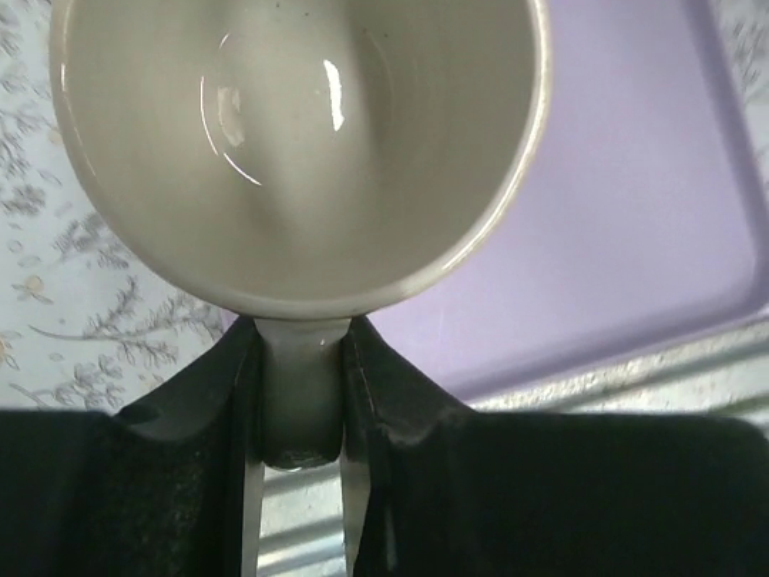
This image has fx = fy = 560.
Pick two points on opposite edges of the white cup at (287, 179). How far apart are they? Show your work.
Real size ≈ 7.1 cm
Edge pixels: (79, 179), (520, 179)
Size in pixels = 520 - 79 = 441 px
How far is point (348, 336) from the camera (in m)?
0.113
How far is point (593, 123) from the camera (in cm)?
31.2
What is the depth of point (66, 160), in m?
0.302
